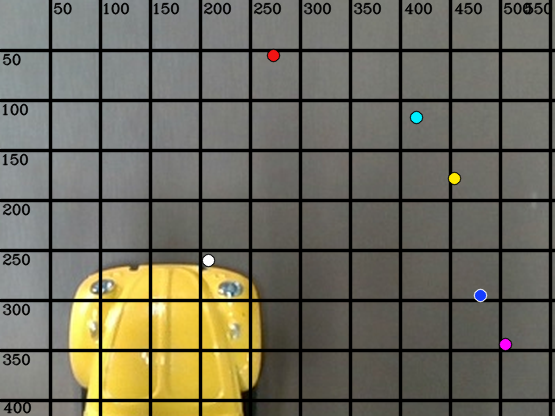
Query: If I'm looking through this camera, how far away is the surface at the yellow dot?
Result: 6.8 inches
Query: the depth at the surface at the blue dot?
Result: 6.8 inches
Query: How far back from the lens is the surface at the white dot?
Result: 6.4 inches
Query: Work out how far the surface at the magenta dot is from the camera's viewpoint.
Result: 6.9 inches
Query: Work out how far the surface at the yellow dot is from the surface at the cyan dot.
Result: 0.8 inches
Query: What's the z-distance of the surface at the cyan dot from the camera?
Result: 6.7 inches
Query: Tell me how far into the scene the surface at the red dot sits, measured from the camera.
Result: 6.5 inches
